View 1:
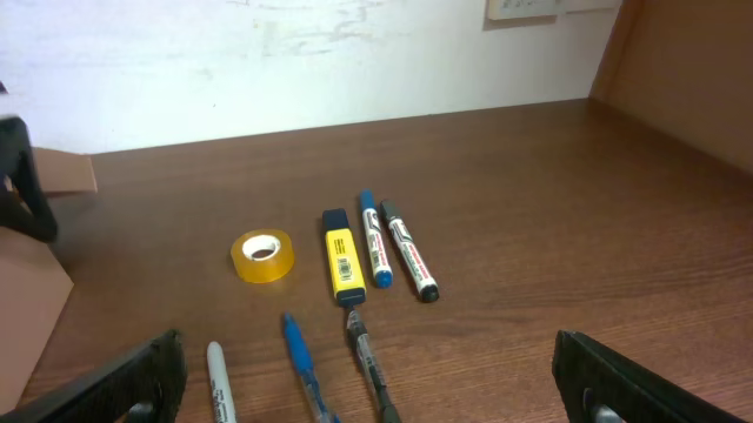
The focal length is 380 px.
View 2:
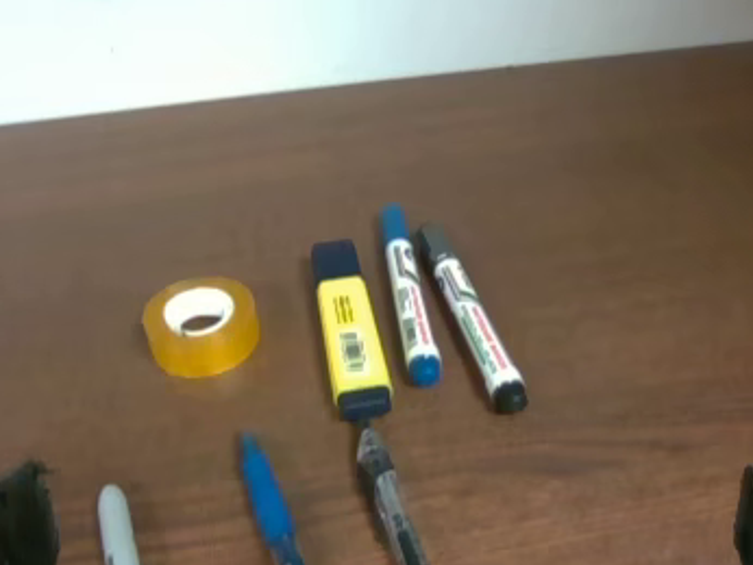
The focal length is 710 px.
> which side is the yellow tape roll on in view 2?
left
